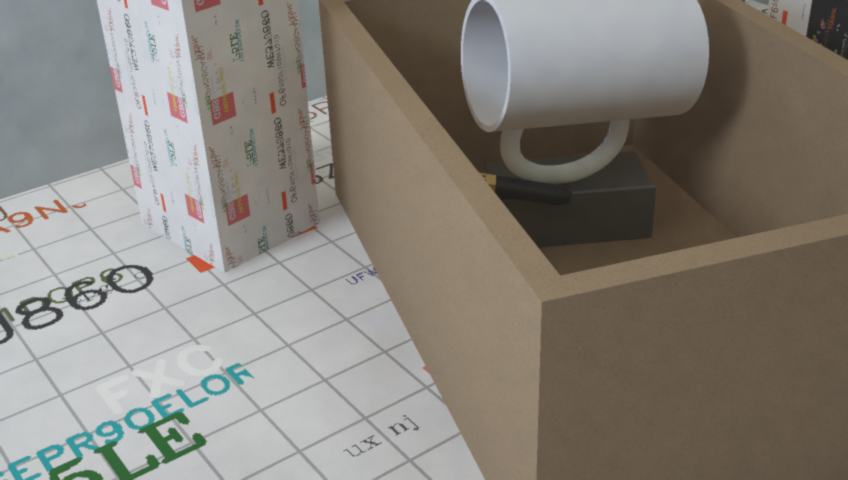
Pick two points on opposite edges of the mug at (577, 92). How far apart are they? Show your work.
Real span: about 11.5 cm
Edges: (465, 92), (700, 92)
Apparent span = 700 - 465 = 235 px
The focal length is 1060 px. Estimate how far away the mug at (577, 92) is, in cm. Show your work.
Distance = focal length * real span / apparent span = 1060 * 11.5 / 235 = 51.9 cm
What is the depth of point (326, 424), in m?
0.456
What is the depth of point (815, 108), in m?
0.481
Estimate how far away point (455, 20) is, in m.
0.585
